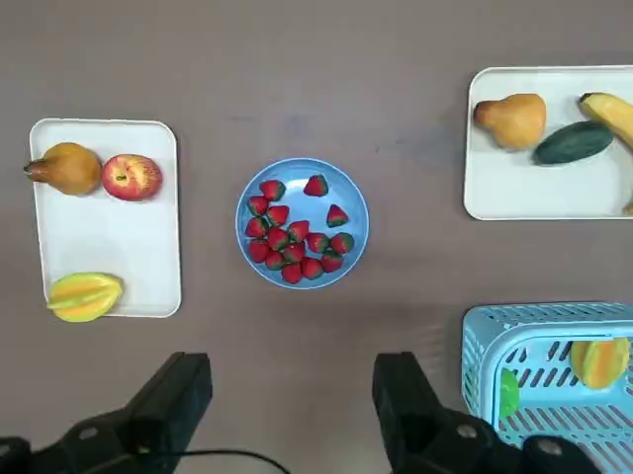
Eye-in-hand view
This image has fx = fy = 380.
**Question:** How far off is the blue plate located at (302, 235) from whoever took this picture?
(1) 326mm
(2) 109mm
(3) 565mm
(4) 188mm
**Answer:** 3

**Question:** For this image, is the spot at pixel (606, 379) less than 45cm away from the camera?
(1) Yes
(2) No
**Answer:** 2

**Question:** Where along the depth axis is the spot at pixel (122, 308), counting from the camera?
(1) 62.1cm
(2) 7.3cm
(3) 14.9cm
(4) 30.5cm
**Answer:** 1

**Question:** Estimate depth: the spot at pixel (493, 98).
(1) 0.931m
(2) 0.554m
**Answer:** 2

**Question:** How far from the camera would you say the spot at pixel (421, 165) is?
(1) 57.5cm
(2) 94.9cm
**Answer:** 1

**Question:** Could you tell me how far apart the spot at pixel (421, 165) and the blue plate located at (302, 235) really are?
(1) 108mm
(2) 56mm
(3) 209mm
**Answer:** 3

